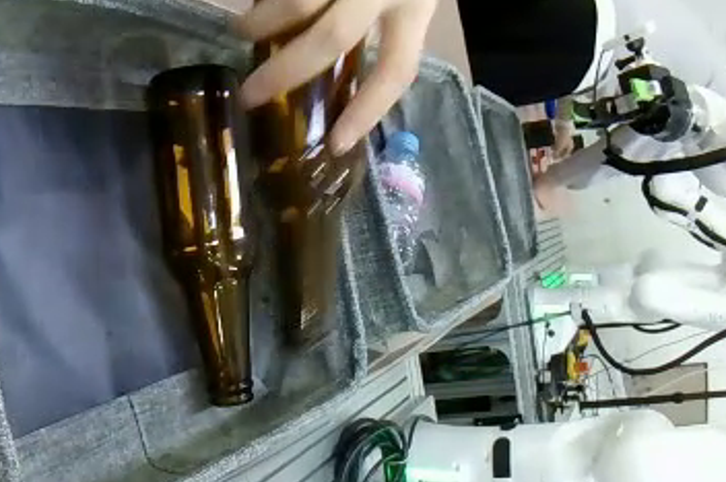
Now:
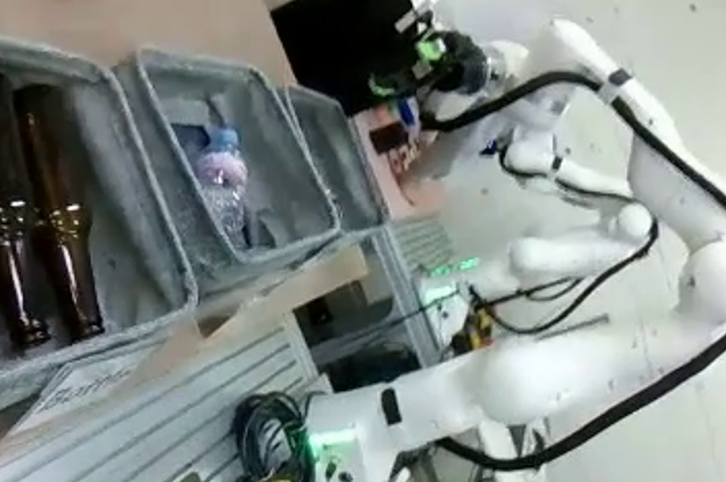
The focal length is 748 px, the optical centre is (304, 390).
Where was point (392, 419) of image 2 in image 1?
[501, 472]
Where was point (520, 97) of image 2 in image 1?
[720, 162]
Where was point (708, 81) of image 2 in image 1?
out of view
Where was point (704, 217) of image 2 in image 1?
out of view
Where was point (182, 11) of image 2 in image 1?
out of view
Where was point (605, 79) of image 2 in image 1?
out of view
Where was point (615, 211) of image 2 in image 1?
out of view
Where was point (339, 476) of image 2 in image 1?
out of view
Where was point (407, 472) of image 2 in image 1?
out of view
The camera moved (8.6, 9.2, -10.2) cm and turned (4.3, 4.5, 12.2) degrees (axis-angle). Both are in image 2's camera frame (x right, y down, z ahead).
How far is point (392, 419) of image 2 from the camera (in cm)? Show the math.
Match in image 1: (501, 472)
Lens distortion: small
Corrected for the turn = (501, 472) rotated by (-4.3, -4.5, -12.2) degrees = (460, 490)
Disparity in y = 490 - 419 = 71 px
Pixels from centre = 490 - 390 = 100 px
Depth = (focal length * move down - pixels from centre * move ahead) / disparity = (748 * 9.2 - 100 * (-10.2)) / 71 = (6881.6 - (-1020)) / 71 = 7901.6 / 71 = 111.3 cm
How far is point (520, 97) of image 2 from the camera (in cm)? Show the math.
Match in image 1: (720, 162)
Lens distortion: too large to triangulate
Depth by eye ≈ 102.0 cm
